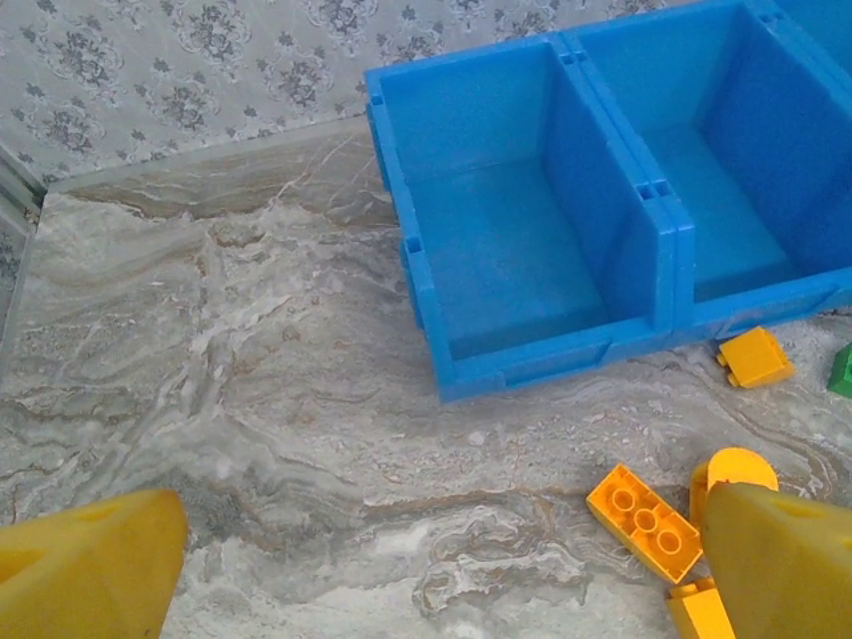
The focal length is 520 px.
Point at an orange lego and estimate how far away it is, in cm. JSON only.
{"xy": [631, 511], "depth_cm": 31.2}
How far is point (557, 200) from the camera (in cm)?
45.0
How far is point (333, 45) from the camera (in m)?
0.490
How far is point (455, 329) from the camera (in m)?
0.398
